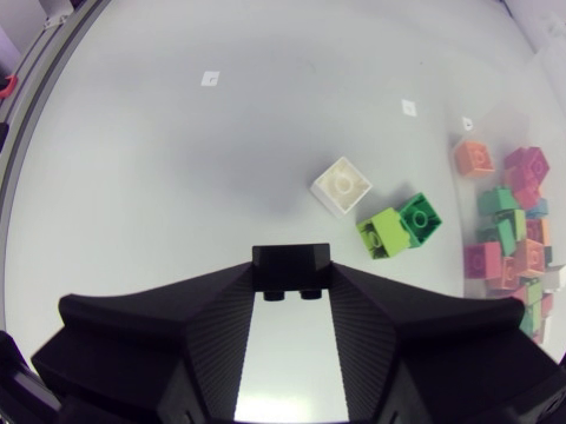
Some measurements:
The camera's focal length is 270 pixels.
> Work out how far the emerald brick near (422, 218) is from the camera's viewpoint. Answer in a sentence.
From the lens, the emerald brick near (422, 218) is about 19.6 cm away.
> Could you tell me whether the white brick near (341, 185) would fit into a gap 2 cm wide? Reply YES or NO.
NO.
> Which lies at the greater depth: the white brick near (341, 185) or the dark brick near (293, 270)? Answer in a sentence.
When the white brick near (341, 185) and the dark brick near (293, 270) are compared by camera distance, the farther is the white brick.
